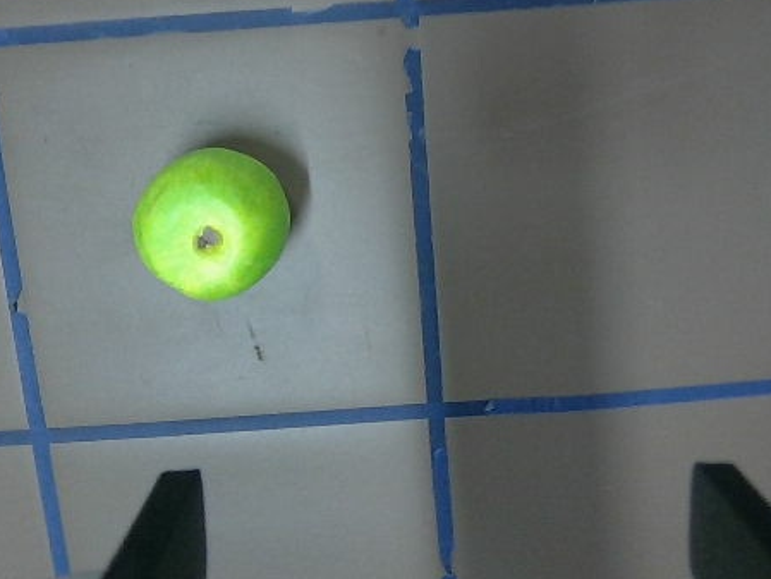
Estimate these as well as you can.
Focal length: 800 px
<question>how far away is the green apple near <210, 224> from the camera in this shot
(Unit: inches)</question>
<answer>~15.3 inches</answer>
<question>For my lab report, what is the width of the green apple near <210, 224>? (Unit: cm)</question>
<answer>~7.7 centimetres</answer>
